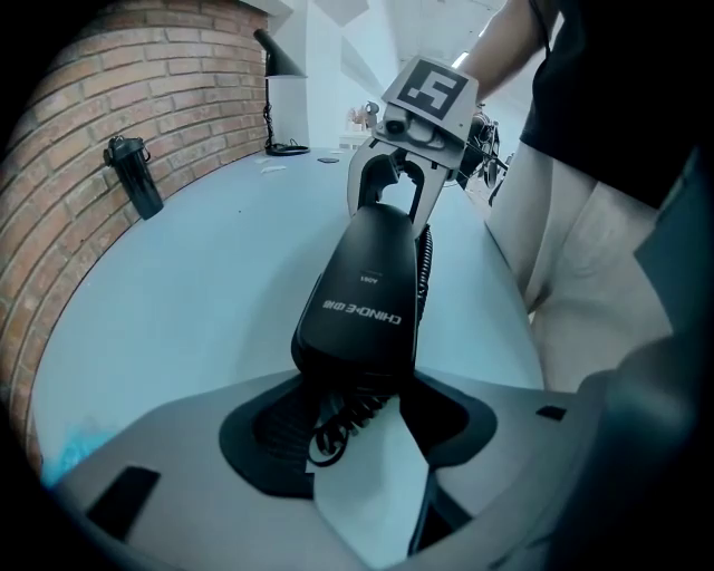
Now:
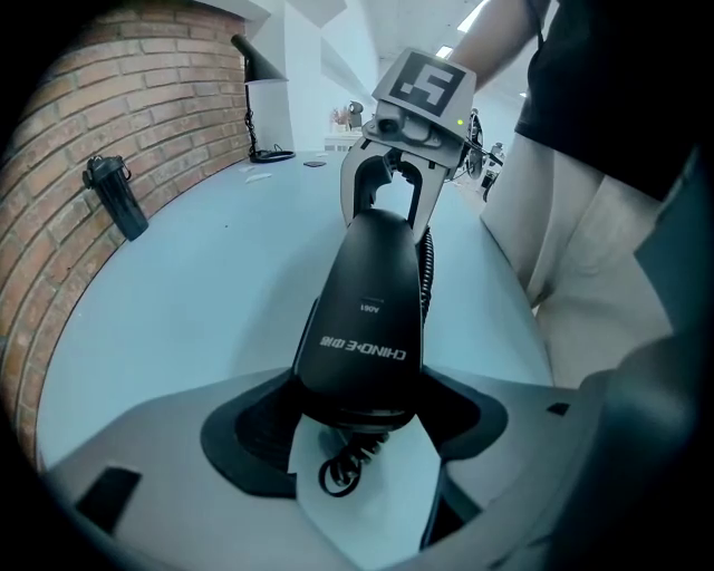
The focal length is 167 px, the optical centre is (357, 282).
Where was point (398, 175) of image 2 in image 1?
[405, 176]
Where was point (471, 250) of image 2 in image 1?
[472, 252]
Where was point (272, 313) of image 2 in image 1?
[275, 294]
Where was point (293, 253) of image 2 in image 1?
[300, 241]
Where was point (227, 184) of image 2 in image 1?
[241, 174]
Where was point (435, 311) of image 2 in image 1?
[429, 305]
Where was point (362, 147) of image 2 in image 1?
[370, 146]
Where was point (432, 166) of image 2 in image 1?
[434, 167]
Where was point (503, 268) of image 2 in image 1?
[503, 271]
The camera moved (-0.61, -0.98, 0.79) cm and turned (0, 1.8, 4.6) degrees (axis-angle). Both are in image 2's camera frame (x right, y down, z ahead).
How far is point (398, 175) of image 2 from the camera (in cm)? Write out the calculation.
In image 1: (405, 176)
Lens distortion: too large to triangulate
Depth ≈ 37.2 cm
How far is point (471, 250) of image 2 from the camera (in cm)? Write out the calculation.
In image 1: (472, 252)
Lens distortion: too large to triangulate
Depth ≈ 19.7 cm
